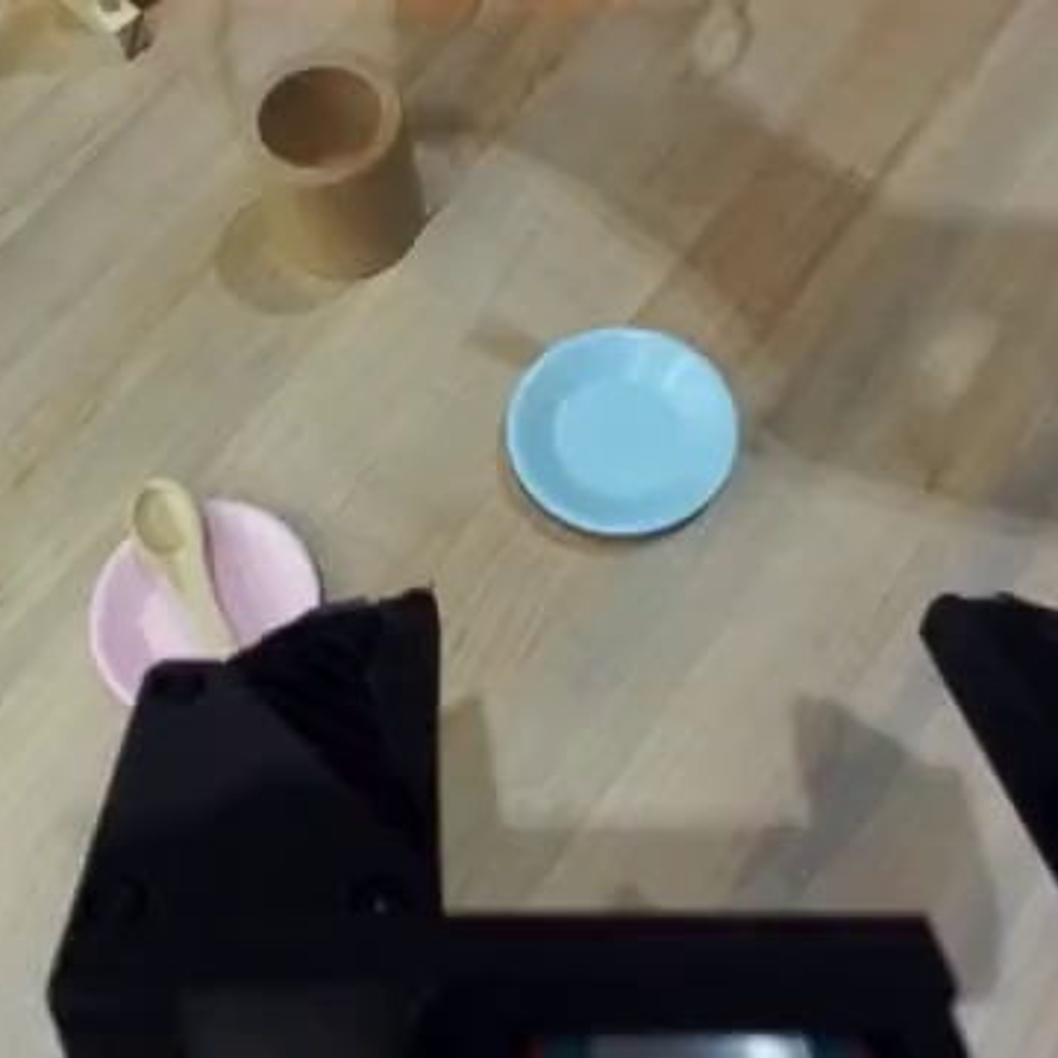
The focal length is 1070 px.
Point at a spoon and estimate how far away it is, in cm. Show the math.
Location: (183, 553)
Endpoints: (153, 479), (195, 630)
Size in pixels = sqrt((195 - 153)^2 + (630 - 479)^2) = 157 px
Real size ≈ 5.5 cm
Depth = focal length * real size / size in pixels = 1070 * 5.5 / 157 = 37.5 cm
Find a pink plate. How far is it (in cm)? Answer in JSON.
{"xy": [124, 612], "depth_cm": 36.9}
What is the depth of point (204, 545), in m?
0.372
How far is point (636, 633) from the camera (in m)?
0.358
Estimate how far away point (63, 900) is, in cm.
34.4
